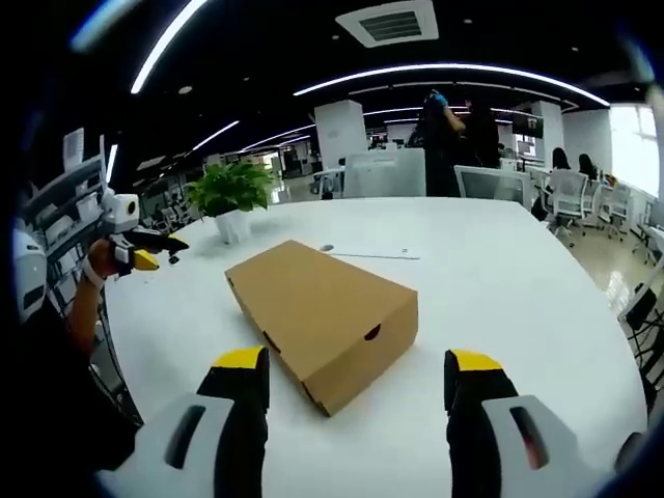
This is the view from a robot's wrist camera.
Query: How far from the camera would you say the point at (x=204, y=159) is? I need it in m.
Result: Estimated at 5.033 metres.
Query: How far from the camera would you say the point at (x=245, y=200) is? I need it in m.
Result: Estimated at 0.742 metres.
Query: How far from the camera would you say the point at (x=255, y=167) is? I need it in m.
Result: Estimated at 0.764 metres.
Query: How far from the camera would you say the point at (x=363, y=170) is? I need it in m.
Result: Estimated at 1.154 metres.
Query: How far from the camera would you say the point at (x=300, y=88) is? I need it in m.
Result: Estimated at 3.549 metres.
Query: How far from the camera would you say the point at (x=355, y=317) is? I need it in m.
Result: Estimated at 0.211 metres.
